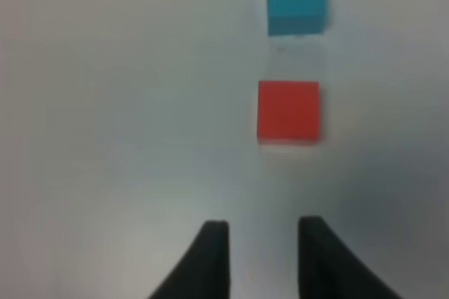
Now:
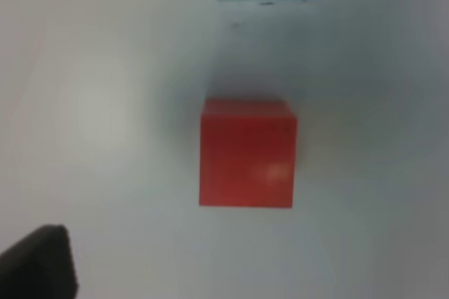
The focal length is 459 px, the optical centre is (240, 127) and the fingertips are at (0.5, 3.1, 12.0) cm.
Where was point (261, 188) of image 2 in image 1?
[297, 123]
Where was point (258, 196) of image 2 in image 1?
[295, 129]
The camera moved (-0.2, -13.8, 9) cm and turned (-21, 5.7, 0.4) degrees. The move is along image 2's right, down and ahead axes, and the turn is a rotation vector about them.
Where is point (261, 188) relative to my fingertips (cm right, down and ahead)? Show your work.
Match in image 1: (297, 123)
Lens distortion: small
Corrected for the turn = (297, 123) rotated by (21, -5.7, -0.4) degrees = (252, -53)
Disparity in y = -53 - 188 = -241 px
Pixels from centre = -53 - 127 = -180 px
Depth = (focal length * move down - pixels from centre * move ahead) / disparity = (459 * (-13.8) - (-180) * 9) / (-241) = (-6334.2 - (-1620)) / (-241) = -4714.2 / (-241) = 19.6 cm
Right of the camera = (x - centre x) * depth / focal length = (261 - 240) * 19.6 / 459 = 0.9 cm
Down from the camera = (y - centre y) * depth / focal length = (188 - 127) * 19.6 / 459 = 2.6 cm
From the fingertips = (right, down, depth) - fingertips = (0.9, 2.6, 19.6) - (0.5, 3.1, 12.0) = (0.4, -0.5, 7.6) cm
Is that point where the fingertips would close? no
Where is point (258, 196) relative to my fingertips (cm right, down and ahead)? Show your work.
Match in image 1: (295, 129)
Lens distortion: small
Corrected for the turn = (295, 129) rotated by (21, -5.7, -0.4) degrees = (250, -47)
Disparity in y = -47 - 196 = -243 px
Pixels from centre = -47 - 127 = -174 px
Depth = (focal length * move down - pixels from centre * move ahead) / disparity = (459 * (-13.8) - (-174) * 9) / (-243) = (-6334.2 - (-1566)) / (-243) = -4768.2 / (-243) = 19.6 cm
Right of the camera = (x - centre x) * depth / focal length = (258 - 240) * 19.6 / 459 = 0.8 cm
Down from the camera = (y - centre y) * depth / focal length = (196 - 127) * 19.6 / 459 = 2.9 cm
From the fingertips = (right, down, depth) - fingertips = (0.8, 2.9, 19.6) - (0.5, 3.1, 12.0) = (0.3, -0.2, 7.6) cm
Is that point where the fingertips would close? no
